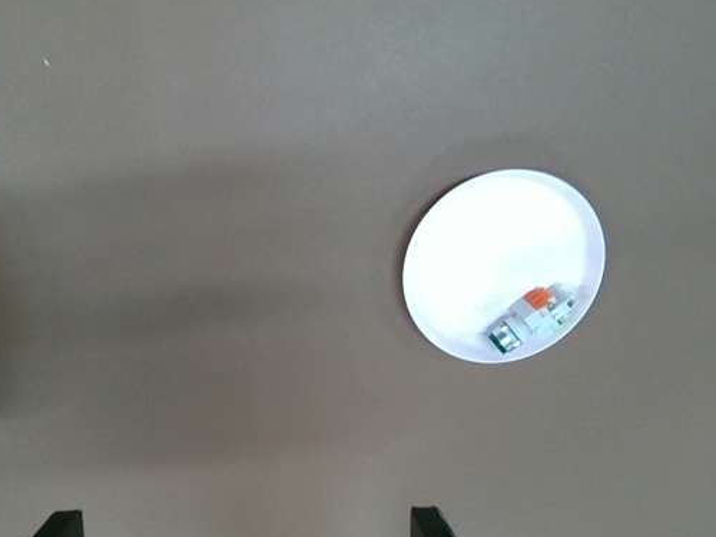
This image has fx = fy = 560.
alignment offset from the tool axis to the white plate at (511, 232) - 22.4 centimeters right, 9.7 centimeters up
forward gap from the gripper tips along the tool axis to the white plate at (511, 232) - 35.7 centimeters
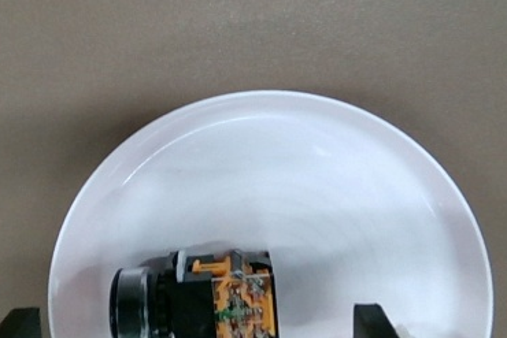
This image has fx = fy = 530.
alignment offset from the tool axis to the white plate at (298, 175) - 3.9 centimeters right, 3.0 centimeters up
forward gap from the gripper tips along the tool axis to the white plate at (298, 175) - 6.5 centimeters
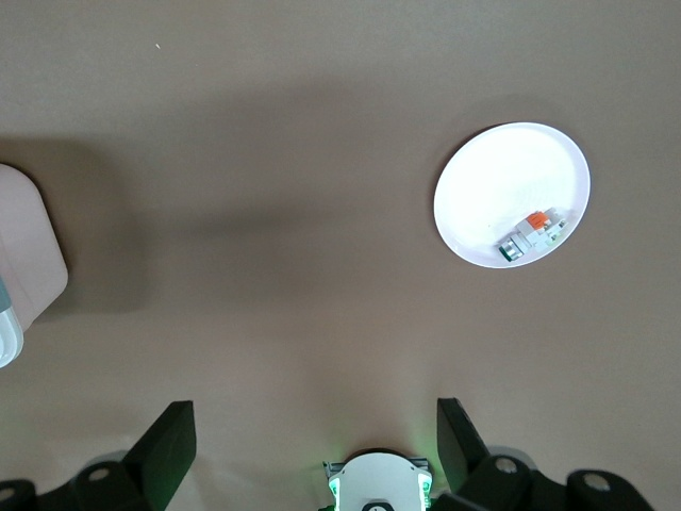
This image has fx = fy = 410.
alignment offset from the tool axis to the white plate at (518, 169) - 22.5 centimeters right, 12.6 centimeters up
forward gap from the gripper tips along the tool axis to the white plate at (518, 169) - 34.3 centimeters
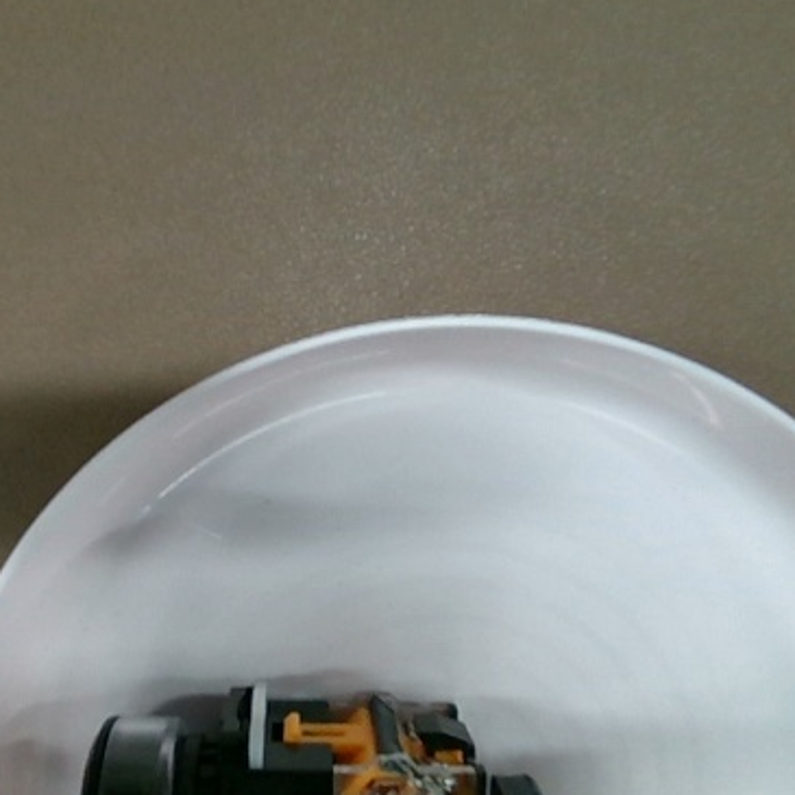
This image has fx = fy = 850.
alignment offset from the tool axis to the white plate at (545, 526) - 5.6 centimeters right, 5.4 centimeters up
